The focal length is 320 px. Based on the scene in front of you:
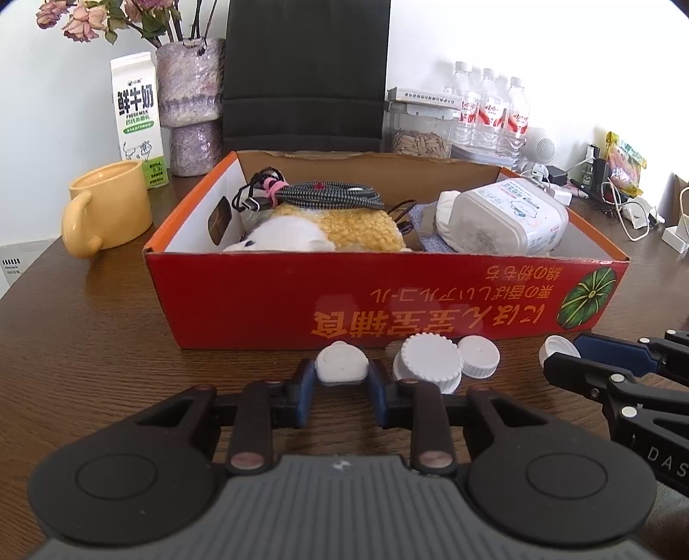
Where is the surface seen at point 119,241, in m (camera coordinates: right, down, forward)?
(-0.241, -0.050, 0.284)

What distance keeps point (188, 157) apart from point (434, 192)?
394mm

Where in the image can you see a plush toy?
[327,233]

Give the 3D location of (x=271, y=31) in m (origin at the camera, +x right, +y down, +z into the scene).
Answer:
(-0.108, -0.385, 0.361)

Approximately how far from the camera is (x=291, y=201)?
0.222m

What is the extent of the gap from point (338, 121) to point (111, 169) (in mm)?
333

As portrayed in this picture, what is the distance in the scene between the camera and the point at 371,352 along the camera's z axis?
189 millimetres

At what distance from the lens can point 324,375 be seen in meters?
0.144

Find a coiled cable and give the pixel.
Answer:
[319, 194]

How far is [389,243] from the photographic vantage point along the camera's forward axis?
0.221 metres

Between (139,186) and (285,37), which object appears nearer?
(139,186)

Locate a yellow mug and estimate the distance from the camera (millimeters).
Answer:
(108,207), 257 millimeters

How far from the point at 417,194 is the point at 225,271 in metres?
0.281

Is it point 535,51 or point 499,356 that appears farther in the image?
point 535,51

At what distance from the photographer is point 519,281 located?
0.168 m

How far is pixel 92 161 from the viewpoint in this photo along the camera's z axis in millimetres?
519

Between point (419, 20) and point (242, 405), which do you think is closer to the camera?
point (242, 405)

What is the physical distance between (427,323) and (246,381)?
108mm

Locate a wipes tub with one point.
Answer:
[508, 216]

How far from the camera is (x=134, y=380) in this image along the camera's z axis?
159mm

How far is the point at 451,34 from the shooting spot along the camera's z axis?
44.6 centimetres

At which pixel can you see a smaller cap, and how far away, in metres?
(479, 356), 0.179 metres

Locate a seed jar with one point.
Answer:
[420,134]
